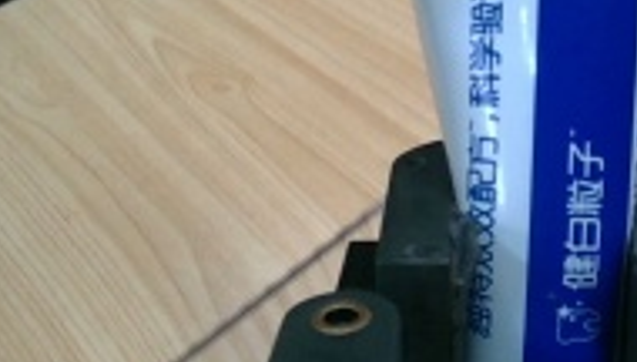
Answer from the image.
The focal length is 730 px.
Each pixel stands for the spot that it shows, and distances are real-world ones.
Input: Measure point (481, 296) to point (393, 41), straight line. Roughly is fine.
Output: 30 cm
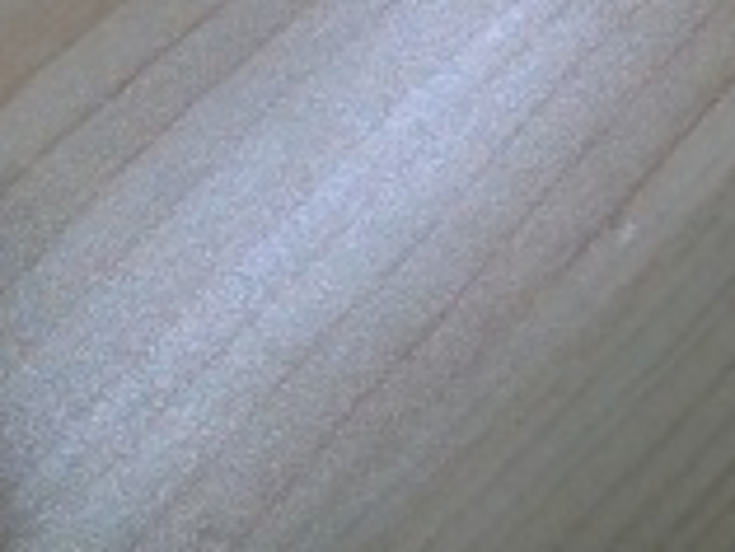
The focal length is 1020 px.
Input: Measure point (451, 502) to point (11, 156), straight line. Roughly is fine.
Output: 6 cm
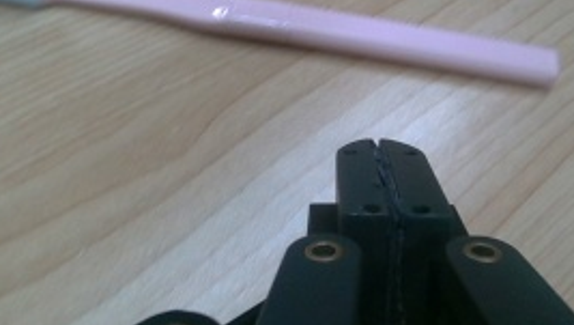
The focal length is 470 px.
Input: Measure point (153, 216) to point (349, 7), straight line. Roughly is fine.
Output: 9 cm
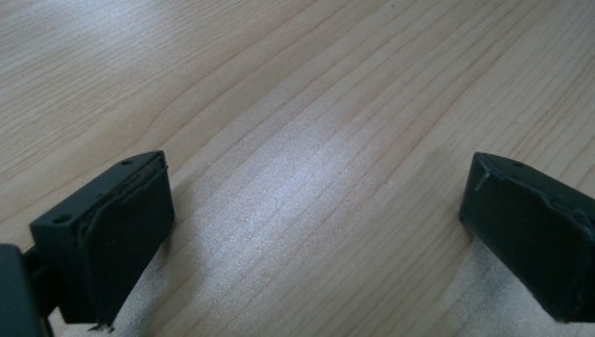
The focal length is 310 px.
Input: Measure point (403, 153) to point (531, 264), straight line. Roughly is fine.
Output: 5 cm
